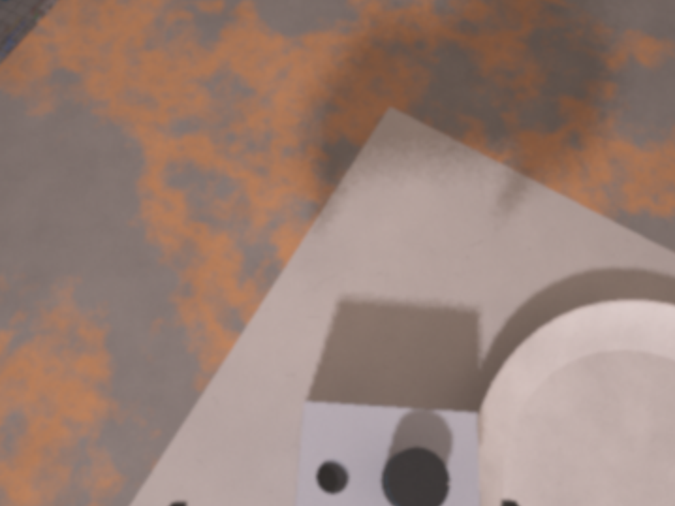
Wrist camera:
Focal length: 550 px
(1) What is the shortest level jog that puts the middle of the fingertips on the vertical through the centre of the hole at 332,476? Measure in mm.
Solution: 11 mm
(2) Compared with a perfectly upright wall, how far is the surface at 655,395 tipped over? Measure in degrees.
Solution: 90°
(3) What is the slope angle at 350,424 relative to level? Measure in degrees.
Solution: 0°
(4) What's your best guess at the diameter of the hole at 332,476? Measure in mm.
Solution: 14 mm
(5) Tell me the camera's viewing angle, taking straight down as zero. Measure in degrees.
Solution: 25°
